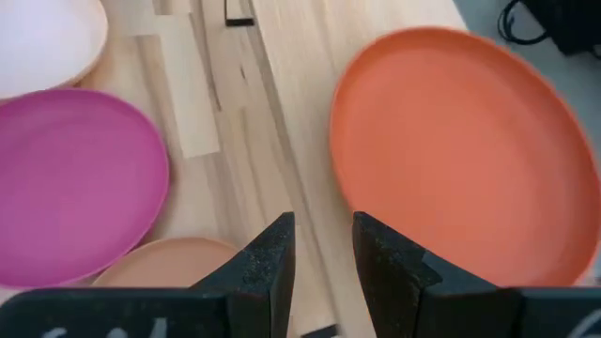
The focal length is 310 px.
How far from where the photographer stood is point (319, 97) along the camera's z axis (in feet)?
1.338

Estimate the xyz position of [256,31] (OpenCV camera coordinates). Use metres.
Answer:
(-0.058, -0.195, 0.424)

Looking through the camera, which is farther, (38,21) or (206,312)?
(38,21)

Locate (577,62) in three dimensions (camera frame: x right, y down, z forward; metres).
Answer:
(1.386, -0.541, 1.505)

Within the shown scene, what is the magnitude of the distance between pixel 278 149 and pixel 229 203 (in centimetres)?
8.7

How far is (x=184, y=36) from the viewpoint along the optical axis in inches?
15.64

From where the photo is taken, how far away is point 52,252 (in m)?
0.285

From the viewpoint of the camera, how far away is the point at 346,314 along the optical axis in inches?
12.52

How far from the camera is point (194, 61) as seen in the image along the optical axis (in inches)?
15.25

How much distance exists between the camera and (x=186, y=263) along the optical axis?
0.999 ft

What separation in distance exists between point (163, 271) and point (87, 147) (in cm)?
15.7

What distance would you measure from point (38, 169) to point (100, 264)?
0.390 ft

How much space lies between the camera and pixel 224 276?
2.46 inches

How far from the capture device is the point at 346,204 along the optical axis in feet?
1.185

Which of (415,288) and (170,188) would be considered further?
(170,188)

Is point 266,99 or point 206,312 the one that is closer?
point 206,312

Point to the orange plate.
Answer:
(461, 161)

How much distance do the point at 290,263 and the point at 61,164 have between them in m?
0.333
